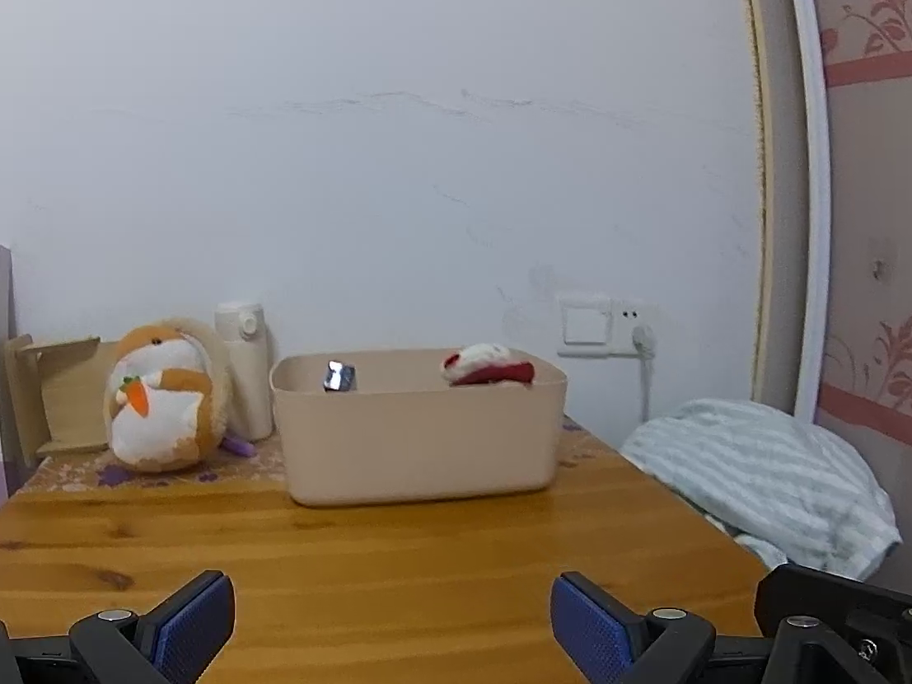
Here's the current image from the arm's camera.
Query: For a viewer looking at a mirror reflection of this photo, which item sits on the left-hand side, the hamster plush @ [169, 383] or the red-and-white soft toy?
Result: The red-and-white soft toy
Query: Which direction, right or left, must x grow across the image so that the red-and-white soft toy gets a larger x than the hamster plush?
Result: Right
